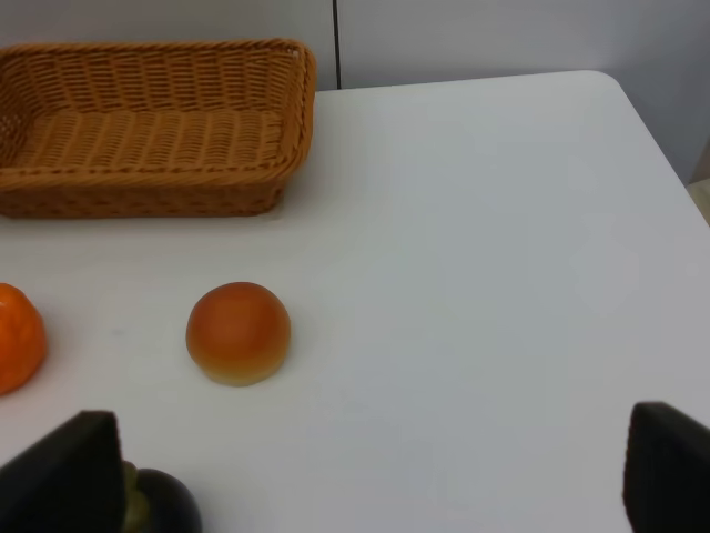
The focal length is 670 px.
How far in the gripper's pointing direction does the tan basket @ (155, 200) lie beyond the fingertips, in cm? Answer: Along the tool axis, the tan basket @ (155, 200) sits beyond the tool tip by 41.0 centimeters.
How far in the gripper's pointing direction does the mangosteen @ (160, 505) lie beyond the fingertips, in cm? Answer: Along the tool axis, the mangosteen @ (160, 505) sits beyond the tool tip by 17.1 centimeters.
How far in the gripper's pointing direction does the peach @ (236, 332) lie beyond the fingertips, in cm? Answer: Along the tool axis, the peach @ (236, 332) sits beyond the tool tip by 26.8 centimeters.
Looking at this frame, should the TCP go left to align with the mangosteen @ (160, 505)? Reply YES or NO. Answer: YES.
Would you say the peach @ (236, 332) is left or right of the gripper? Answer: The peach @ (236, 332) lies to the gripper's left.
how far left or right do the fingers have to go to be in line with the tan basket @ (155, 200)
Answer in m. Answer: The sideways correction needed to align the end effector with the tan basket @ (155, 200) is 0.146 meters to the left.
